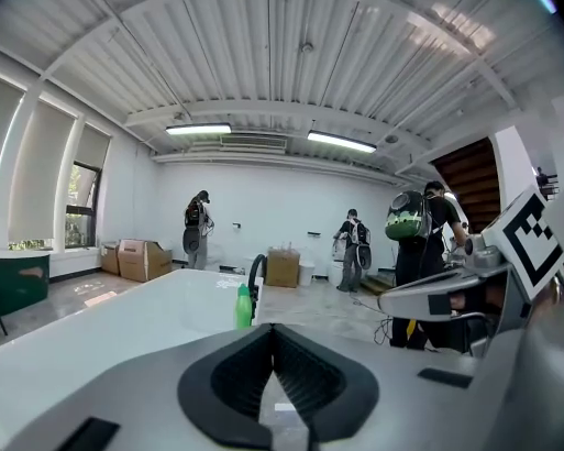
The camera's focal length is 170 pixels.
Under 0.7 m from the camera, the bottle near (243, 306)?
Yes.
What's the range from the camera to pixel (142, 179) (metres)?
2.9 m.
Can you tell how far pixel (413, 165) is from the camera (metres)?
2.8 m.
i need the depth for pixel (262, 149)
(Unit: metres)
3.1 m.
